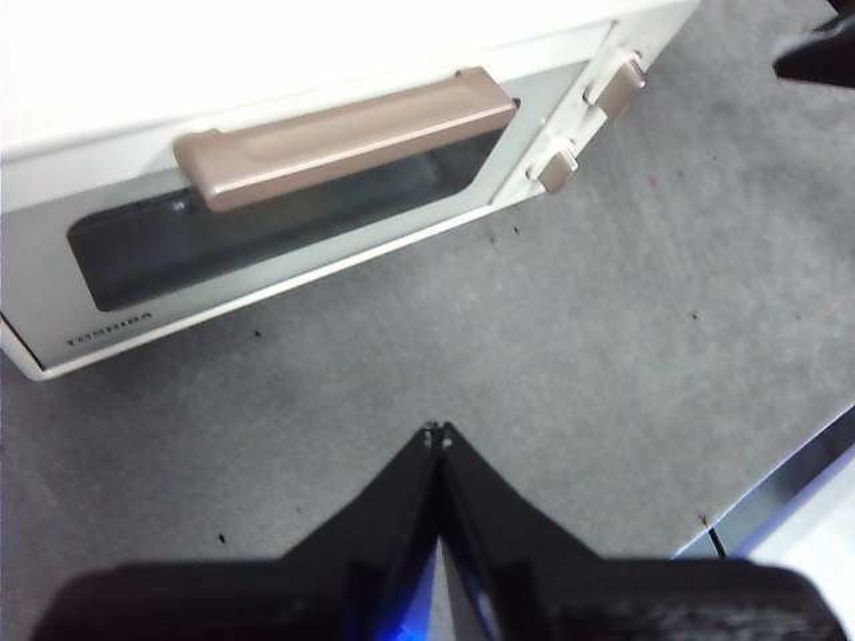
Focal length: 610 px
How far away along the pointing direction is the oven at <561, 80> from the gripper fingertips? 9.5 inches.
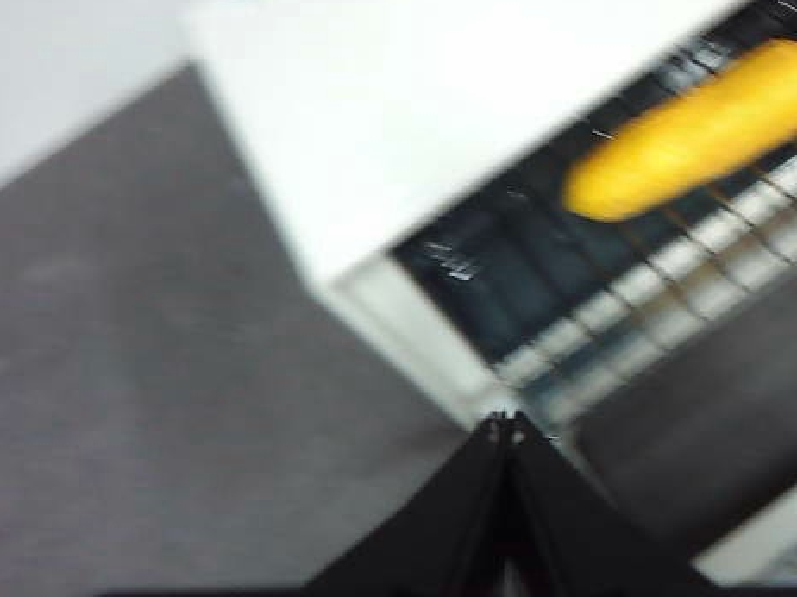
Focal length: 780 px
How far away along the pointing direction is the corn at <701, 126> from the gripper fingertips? 8.7 inches.
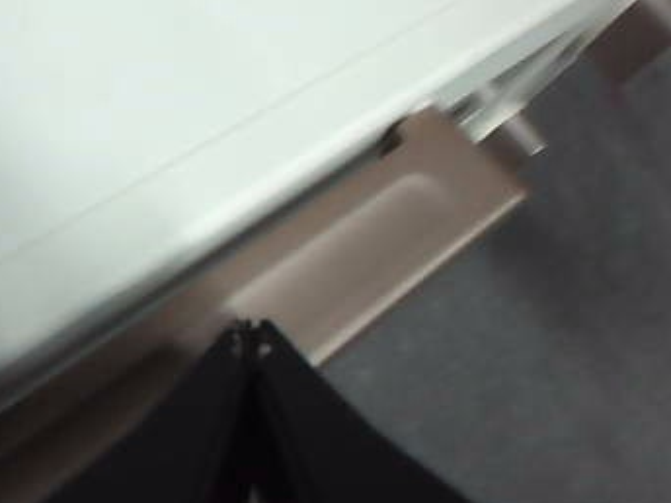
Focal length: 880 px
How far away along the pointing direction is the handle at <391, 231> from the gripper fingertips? 1.7 inches.
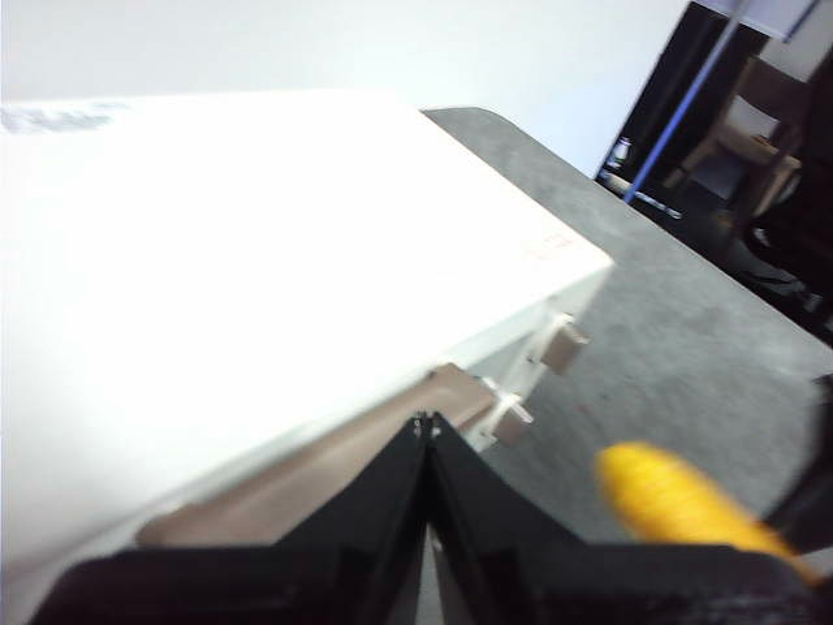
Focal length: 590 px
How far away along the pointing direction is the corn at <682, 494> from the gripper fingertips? 3.4 inches.
